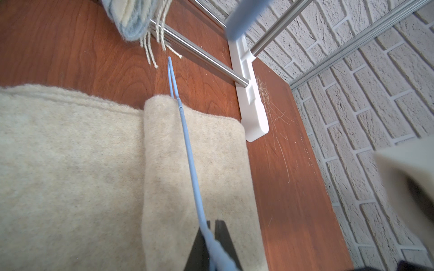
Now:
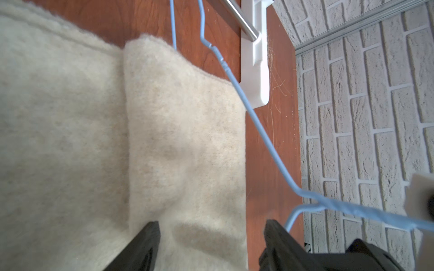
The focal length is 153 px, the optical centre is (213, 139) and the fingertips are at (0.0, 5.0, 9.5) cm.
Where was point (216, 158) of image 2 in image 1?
[219, 178]
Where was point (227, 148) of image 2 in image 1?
[228, 169]
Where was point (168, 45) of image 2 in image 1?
[172, 98]
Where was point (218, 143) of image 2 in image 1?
[219, 165]
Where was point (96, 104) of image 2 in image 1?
[129, 148]
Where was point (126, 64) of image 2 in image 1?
[145, 113]
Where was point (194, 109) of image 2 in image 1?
[195, 138]
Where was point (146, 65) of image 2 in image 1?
[156, 110]
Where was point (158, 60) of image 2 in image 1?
[164, 106]
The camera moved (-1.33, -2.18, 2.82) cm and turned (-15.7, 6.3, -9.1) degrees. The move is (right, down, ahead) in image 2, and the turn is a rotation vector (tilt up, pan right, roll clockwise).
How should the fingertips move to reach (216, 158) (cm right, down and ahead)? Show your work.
Match in image 1: (219, 178)
Lens distortion: small, but non-square pixels can throw off triangulation
Depth by eye ~ 16.2 cm
Right of the camera = (x - centre x) * depth / focal length = (216 - 213) * 16.2 / 153 = 0.3 cm
Down from the camera = (y - centre y) * depth / focal length = (158 - 139) * 16.2 / 153 = 2.0 cm
From the fingertips = (right, down, depth) - fingertips = (0.3, 2.0, 16.2) - (0.0, 5.0, 9.5) = (0.3, -3.0, 6.7) cm
Between the fingers? no
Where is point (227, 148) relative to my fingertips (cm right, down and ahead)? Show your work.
Match in image 1: (228, 169)
Lens distortion: small, but non-square pixels can throw off triangulation
Depth by eye ~ 17.3 cm
Right of the camera = (x - centre x) * depth / focal length = (227 - 213) * 17.3 / 153 = 1.6 cm
Down from the camera = (y - centre y) * depth / focal length = (148 - 139) * 17.3 / 153 = 1.0 cm
From the fingertips = (right, down, depth) - fingertips = (1.6, 1.0, 17.3) - (0.0, 5.0, 9.5) = (1.6, -4.0, 7.8) cm
Between the fingers? no
